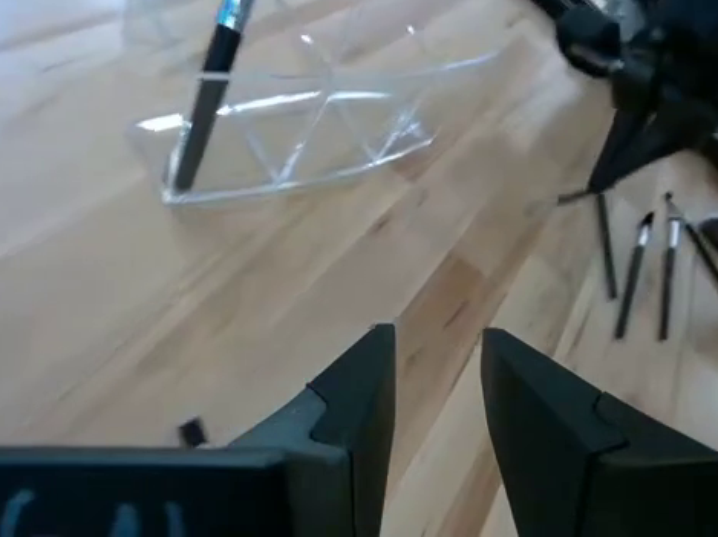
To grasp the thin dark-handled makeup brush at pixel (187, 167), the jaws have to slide left.
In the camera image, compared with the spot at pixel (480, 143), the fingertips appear lower.
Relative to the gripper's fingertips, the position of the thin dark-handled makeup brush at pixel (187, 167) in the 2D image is higher.
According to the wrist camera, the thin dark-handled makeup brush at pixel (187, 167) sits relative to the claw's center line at 0.02 metres up.
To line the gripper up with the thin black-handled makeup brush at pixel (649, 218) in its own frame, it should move 0.20 metres right and 0.05 metres down.
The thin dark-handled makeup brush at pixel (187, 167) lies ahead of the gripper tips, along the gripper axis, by 0.13 metres.
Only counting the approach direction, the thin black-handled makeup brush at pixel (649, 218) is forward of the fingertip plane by 0.32 metres.
